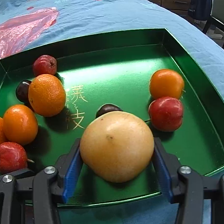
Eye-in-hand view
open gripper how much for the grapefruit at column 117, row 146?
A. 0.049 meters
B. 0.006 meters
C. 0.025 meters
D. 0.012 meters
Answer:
A
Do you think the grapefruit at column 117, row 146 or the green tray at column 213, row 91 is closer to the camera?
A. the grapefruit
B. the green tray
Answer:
A
